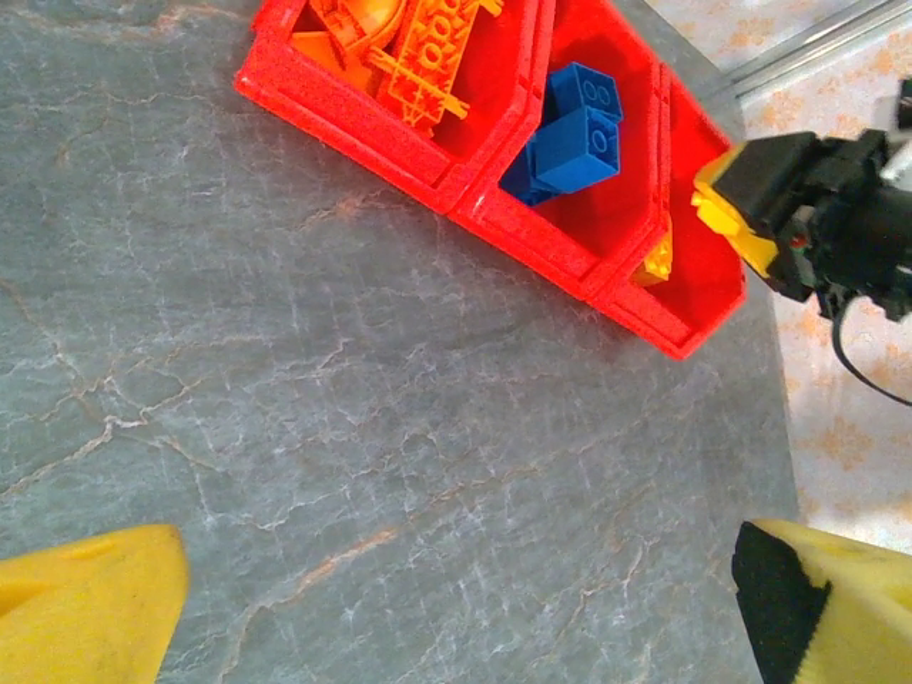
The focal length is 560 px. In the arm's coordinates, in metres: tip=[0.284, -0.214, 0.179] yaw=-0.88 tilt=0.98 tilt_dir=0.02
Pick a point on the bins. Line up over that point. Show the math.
Bins: at (428, 157)
Going straight down, the gripper lands at: (168, 519)
Gap right in the image ~ 0.090 m
Gap up in the image ~ 0.172 m
Image right, in the arm's axes = (cos(yaw), sin(yaw)) = (cos(-0.88), sin(-0.88)) = (0.637, -0.771)
Image up, in the arm's axes = (-sin(yaw), cos(yaw)) = (0.771, 0.637)
Move = gap right * image right + gap up * image up = 0.090 * (0.637, -0.771) + 0.172 * (0.771, 0.637) = (0.190, 0.040) m
Goal = tip + move = (0.284, -0.214) + (0.190, 0.040) = (0.474, -0.174) m
Distance to move = sqrt(0.190**2 + 0.040**2) = 0.194 m
Already lined up (within 0.02 m)? 0.194 >= 0.02, so no
